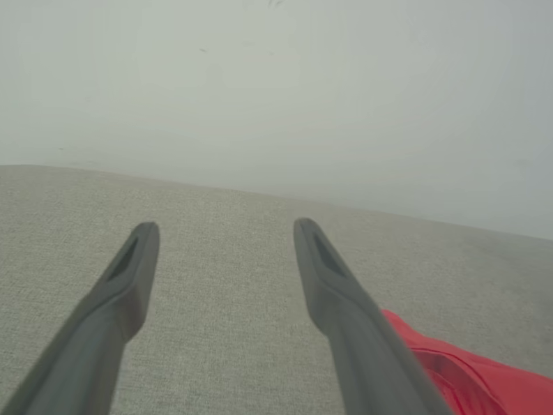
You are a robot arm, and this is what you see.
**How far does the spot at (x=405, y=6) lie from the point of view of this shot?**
Roughly 56.6 centimetres

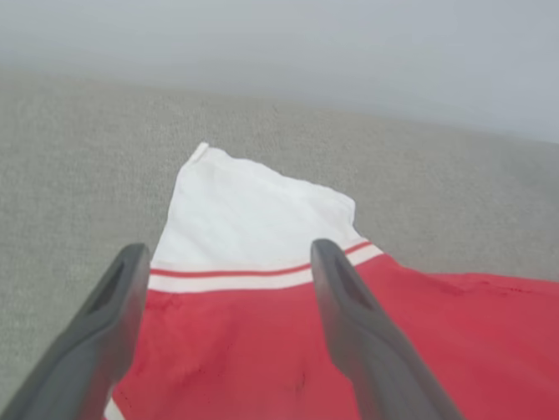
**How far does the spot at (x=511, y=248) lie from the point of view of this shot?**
Roughly 35.9 centimetres

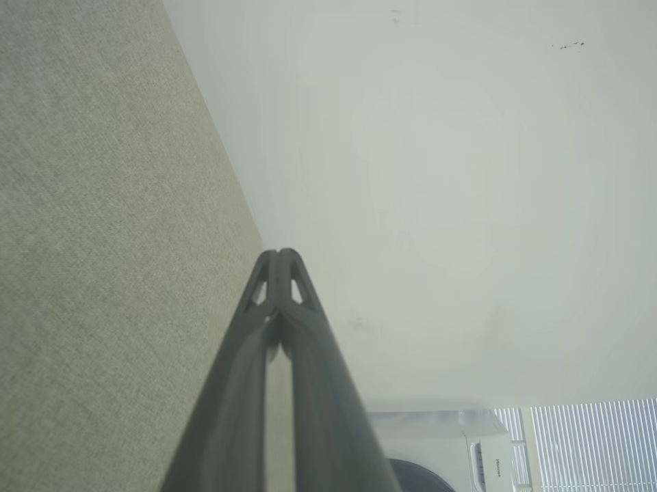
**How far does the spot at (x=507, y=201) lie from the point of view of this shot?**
Roughly 69.5 centimetres

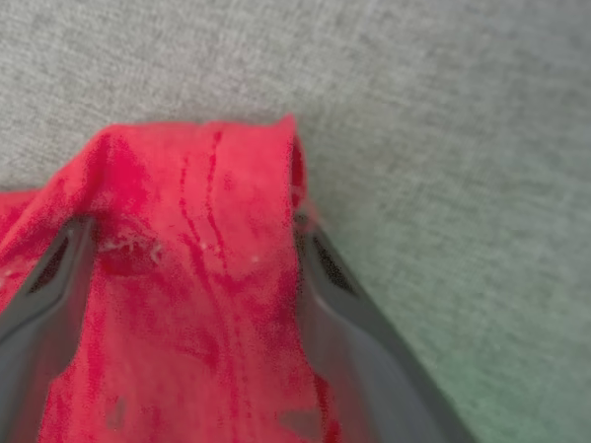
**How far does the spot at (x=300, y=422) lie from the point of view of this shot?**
Roughly 9.8 centimetres

